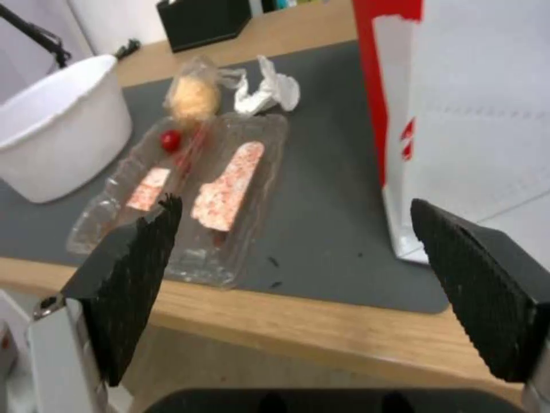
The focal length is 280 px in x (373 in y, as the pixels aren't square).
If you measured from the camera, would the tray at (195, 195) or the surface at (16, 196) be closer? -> tray at (195, 195)
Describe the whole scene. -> A wooden table is partly covered by a dark grey mat, with a clear plastic tray holding red and white speckled pieces and a small round red item. A crumpled white tissue and a bagged yellowish item lie behind the tray, a white tub stands on the left, and a white and red bag stands on the right. Two dark gripper fingers reach in from the lower edges.
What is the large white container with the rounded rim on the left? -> It is a white plastic tub or basin.
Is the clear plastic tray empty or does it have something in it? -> It has something in it, including pieces with a red and white speckled look.
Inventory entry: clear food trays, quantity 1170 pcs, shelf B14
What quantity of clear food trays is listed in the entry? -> 1170 pcs
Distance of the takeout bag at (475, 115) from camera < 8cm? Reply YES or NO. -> NO
